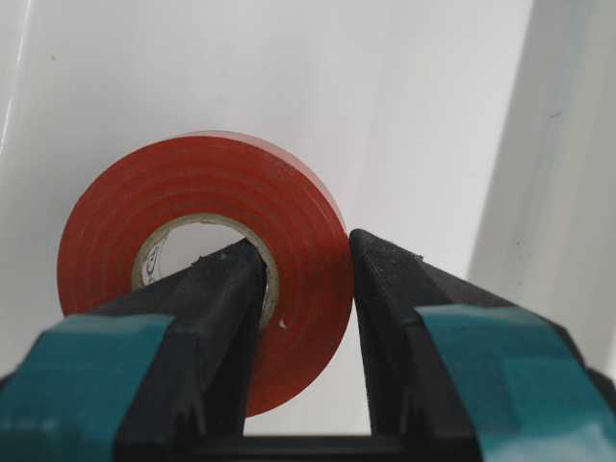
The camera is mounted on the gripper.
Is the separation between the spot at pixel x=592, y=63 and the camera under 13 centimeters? no
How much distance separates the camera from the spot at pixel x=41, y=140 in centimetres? I'd estimate 20.9 centimeters.
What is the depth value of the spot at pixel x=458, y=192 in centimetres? I'd say 20.4 centimeters.
